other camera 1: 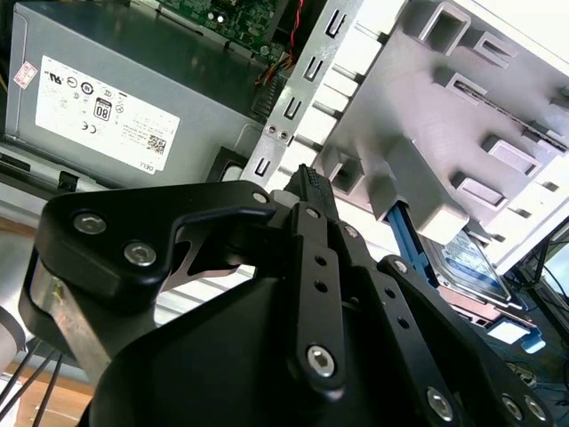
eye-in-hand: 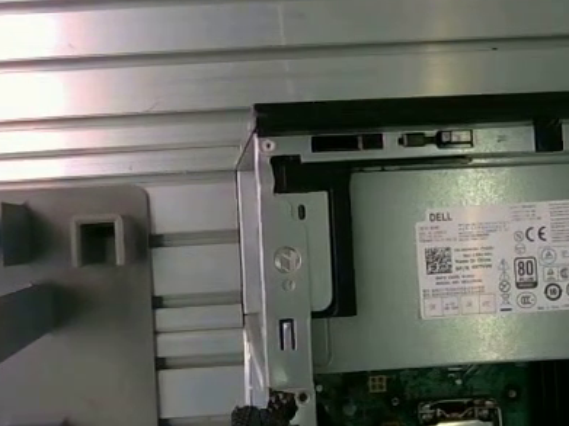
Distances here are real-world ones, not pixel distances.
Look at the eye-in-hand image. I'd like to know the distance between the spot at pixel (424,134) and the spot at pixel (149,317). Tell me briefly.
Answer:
Around 22.2 centimeters.
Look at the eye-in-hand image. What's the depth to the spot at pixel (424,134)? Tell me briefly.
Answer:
21.7 centimeters.
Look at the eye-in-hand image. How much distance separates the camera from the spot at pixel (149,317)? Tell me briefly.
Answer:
36.2 centimeters from the camera.
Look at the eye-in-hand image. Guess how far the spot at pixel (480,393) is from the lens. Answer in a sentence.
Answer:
The camera is 37.5 centimeters from the spot at pixel (480,393).
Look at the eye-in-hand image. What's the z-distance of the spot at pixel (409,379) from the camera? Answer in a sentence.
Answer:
The depth is 36.8 centimeters.
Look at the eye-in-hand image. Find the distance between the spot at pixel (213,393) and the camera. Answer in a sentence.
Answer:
It's roughly 36.9 centimeters from the lens.
